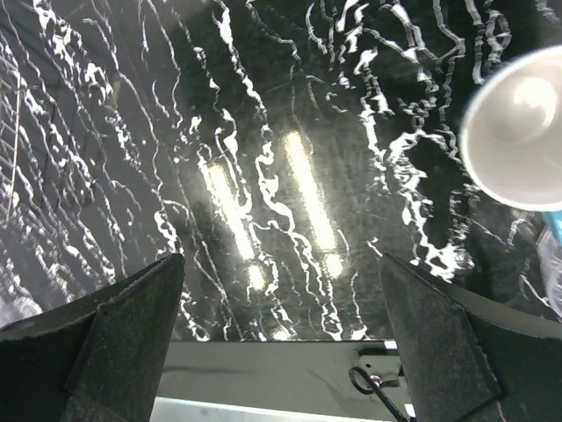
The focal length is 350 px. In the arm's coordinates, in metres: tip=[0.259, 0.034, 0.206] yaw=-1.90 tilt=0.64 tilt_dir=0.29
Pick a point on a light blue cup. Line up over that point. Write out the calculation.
Light blue cup: pixel (512, 123)
Where the gripper would land: (367, 164)
Offset right in the image ≈ 0.109 m
Offset up in the image ≈ 0.042 m
Image right, in the arm's axes = (cos(yaw), sin(yaw)) = (cos(-1.90), sin(-1.90)) = (-0.323, -0.946)
Image up, in the arm's axes = (-sin(yaw), cos(yaw)) = (0.946, -0.323)
Move = offset right * image right + offset up * image up = 0.109 * (-0.323, -0.946) + 0.042 * (0.946, -0.323) = (0.005, -0.117) m
Target = tip + move = (0.259, 0.034) + (0.005, -0.117) = (0.264, -0.083) m
Length of the move = sqrt(0.005^2 + (-0.117)^2) = 0.117 m
Already lined up (within 0.02 m)? 0.117 >= 0.02, so no
